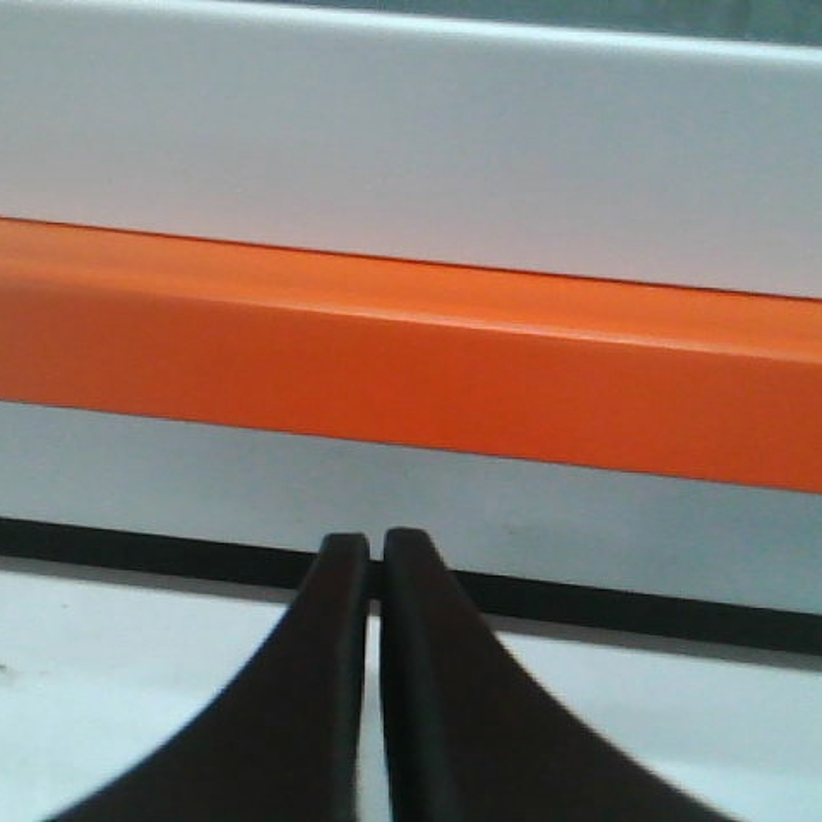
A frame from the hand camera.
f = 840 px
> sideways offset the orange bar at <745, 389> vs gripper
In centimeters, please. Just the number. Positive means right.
6
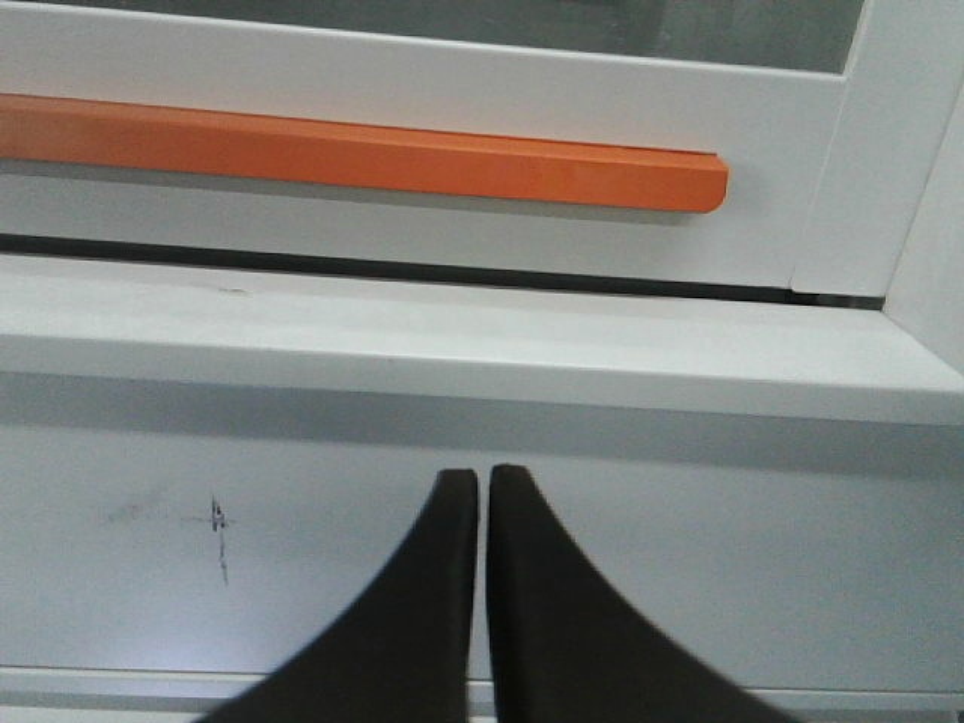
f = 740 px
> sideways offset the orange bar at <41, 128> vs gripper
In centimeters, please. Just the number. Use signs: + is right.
-18
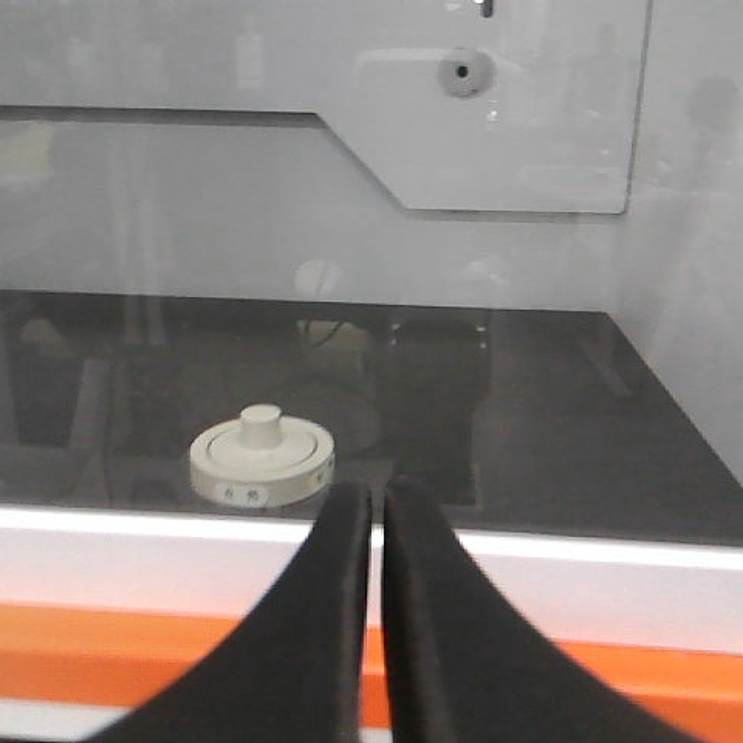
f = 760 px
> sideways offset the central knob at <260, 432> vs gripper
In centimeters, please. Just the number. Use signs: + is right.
-6
